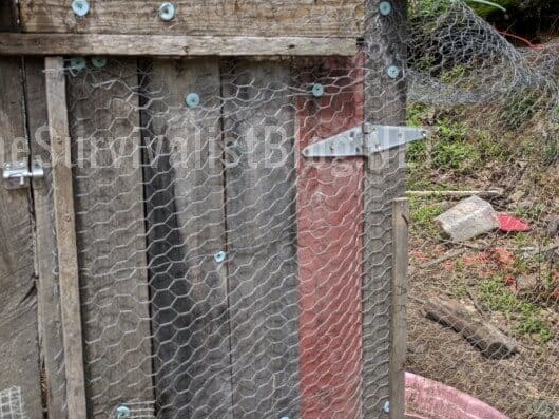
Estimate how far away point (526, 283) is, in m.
3.805
